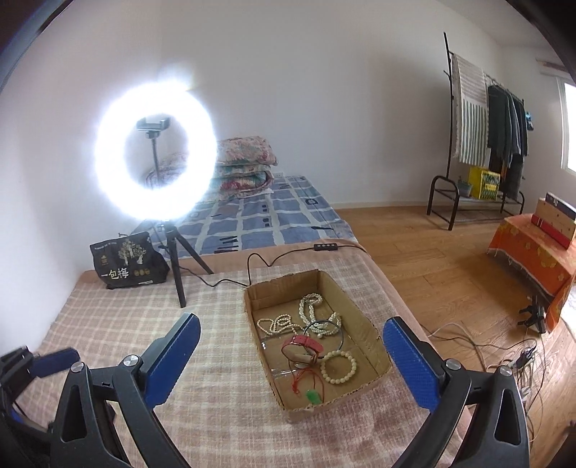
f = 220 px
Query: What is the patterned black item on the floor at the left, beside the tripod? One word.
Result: Bag
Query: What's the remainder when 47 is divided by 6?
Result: The remainder is 5.
Query: What's the range from the camera to the jewelry at (310, 342)? Tell me briefly.
Result: Roughly 30.9 cm from the viewpoint.
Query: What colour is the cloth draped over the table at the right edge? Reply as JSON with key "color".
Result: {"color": "orange"}
Query: For the log: distance between the open cardboard box at (368, 326) and the jewelry at (310, 342)? Answer in a sentence.
Result: That's roughly 10.1 cm.
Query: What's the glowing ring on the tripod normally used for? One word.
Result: Lighting
Query: Distance of the checked blanket at (129, 327) from the lens? Tell me briefly.
Result: About 39.1 cm.
Query: i need the depth for the point at (245, 97)
Tell me briefly.
Result: About 128.3 cm.
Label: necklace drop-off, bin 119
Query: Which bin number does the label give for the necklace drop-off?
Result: The label gives bin 119 for the necklace drop-off.
